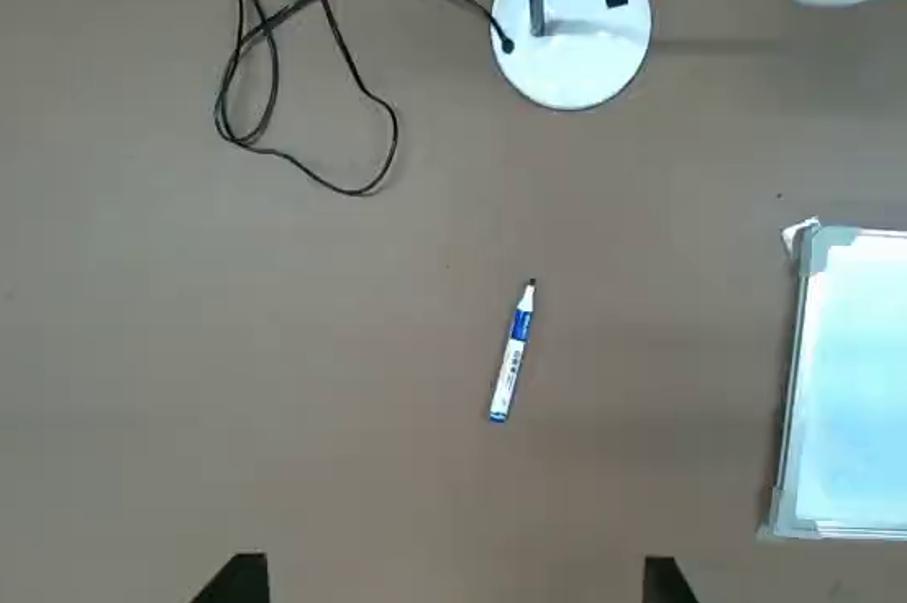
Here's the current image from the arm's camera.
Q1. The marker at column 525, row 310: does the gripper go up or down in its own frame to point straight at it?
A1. You'd move up.

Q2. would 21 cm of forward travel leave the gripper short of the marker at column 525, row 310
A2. yes

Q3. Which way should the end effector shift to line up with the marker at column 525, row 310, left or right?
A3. Right, no doubt.

